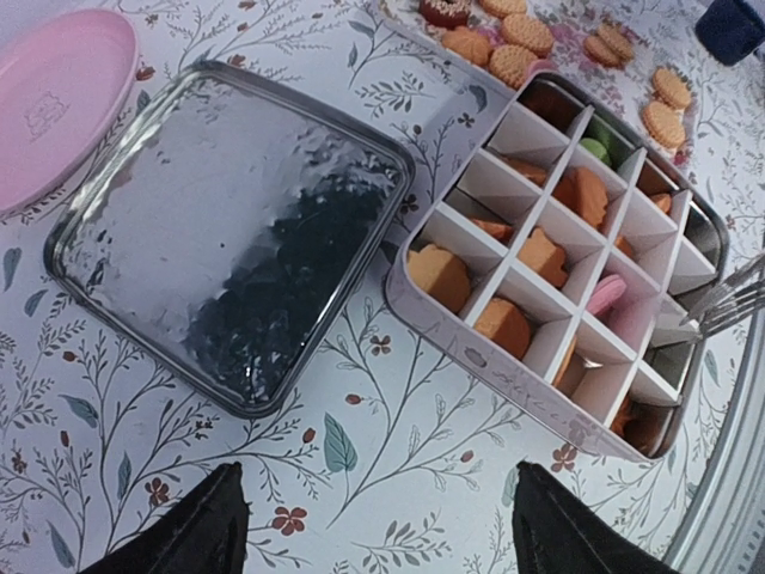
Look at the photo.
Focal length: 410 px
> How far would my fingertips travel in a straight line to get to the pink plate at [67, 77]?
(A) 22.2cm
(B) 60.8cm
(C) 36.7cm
C
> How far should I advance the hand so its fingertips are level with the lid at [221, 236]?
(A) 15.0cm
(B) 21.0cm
A
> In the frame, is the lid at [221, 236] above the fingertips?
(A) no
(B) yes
B
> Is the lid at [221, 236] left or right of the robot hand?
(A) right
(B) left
B
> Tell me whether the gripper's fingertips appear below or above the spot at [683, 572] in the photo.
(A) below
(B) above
B
